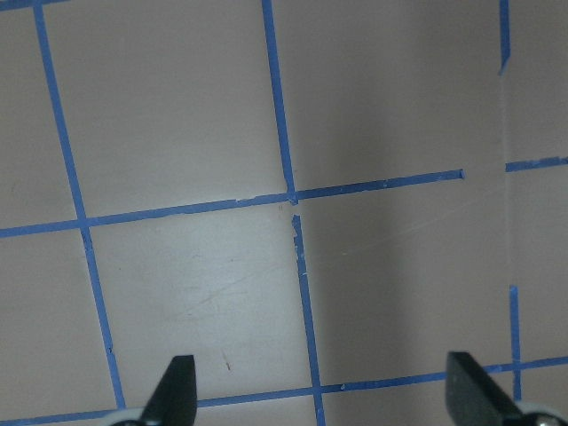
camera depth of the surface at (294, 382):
49.7 cm
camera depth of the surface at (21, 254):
47.5 cm
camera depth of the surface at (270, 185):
45.8 cm
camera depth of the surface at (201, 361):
49.4 cm
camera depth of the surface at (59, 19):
43.2 cm
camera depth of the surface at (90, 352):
49.4 cm
